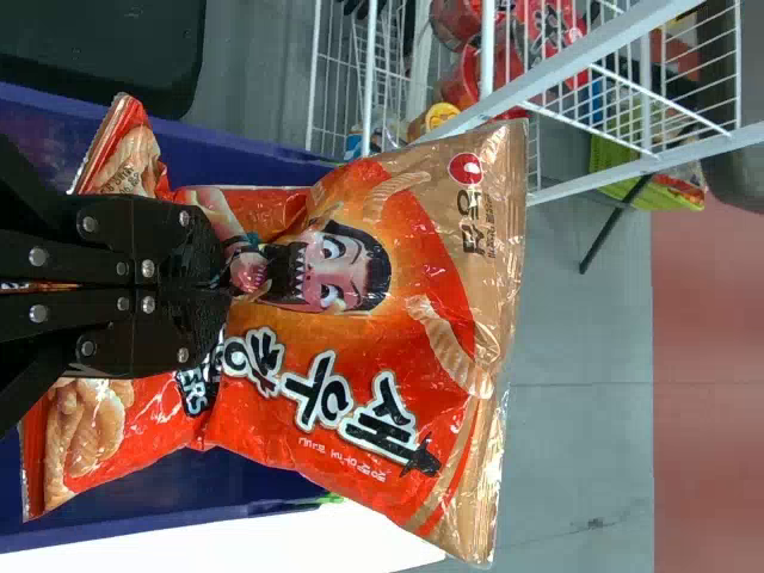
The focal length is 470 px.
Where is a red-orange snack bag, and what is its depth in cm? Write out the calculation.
Location: (370, 331)
Opposite edges: (226, 338), (509, 342)
Span in the image = sqrt((509 - 226)^2 + (342 - 338)^2) = 283 px
Actual span: about 10.8 cm
Depth = focal length * actual span / span in the image = 470 * 10.8 / 283 = 17.9 cm
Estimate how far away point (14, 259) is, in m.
0.095
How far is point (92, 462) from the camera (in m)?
0.166
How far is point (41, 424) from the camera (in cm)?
16.0
